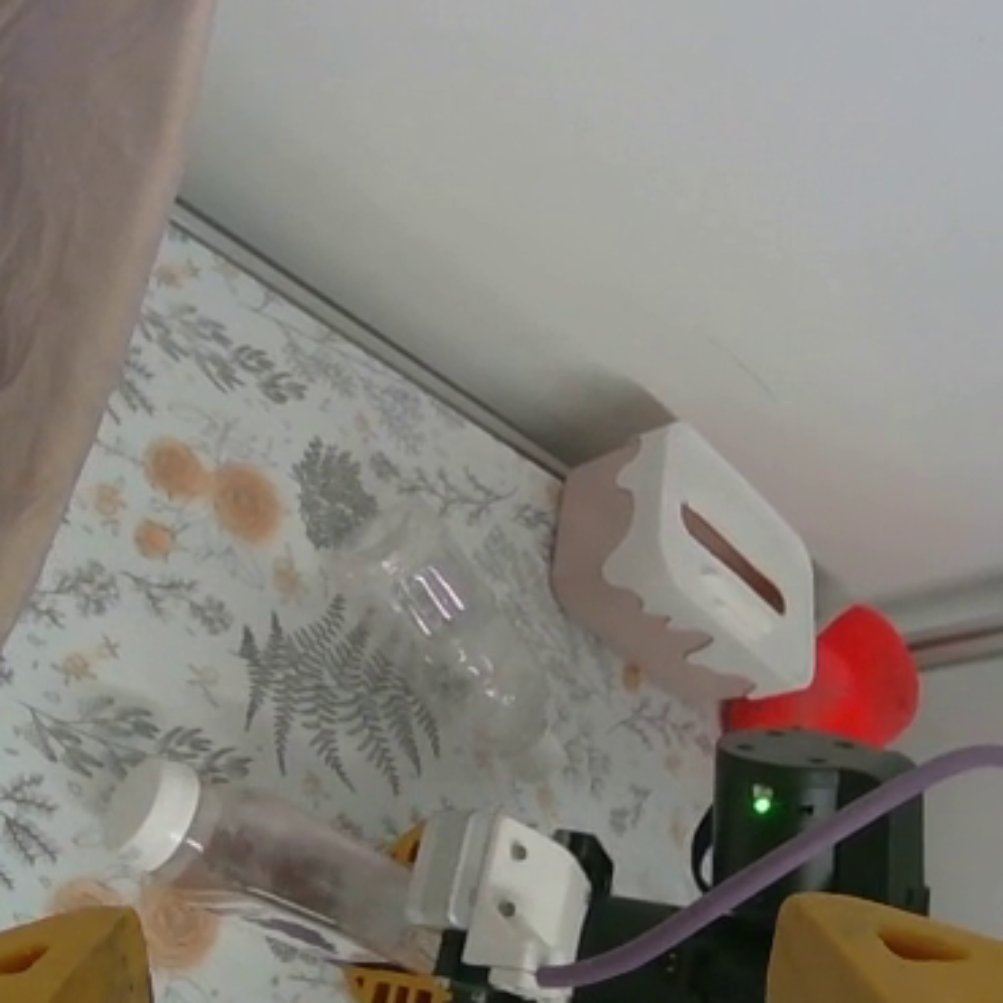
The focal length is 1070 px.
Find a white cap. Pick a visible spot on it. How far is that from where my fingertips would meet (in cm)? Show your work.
Where the fingertips would meet: pixel (460, 953), depth ≈ 9.3 cm
White cap: pixel (153, 811), depth ≈ 38.9 cm
Forward = object depth - fingertip depth = 38.9 - 9.3 = 29.6 cm
Right of the fingertips ≈ -10.6 cm
Down from the fingertips ≈ 5.8 cm
Straight-line distance = sqrt(forward^2 + right^2 + down^2) = sqrt(29.6^2 + (-10.6)^2 + 5.8^2) = 32.0 cm
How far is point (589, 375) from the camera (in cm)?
70.8
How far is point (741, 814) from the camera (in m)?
0.374
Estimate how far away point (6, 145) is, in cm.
14.8
